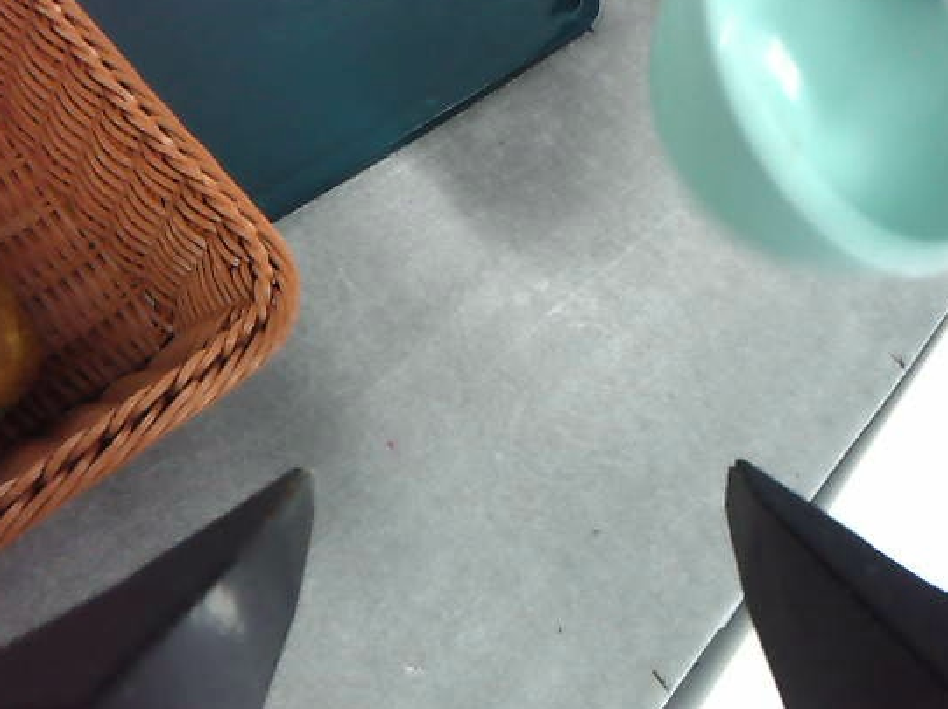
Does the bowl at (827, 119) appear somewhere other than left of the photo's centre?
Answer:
Yes.
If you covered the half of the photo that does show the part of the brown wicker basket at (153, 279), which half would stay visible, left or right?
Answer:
Right.
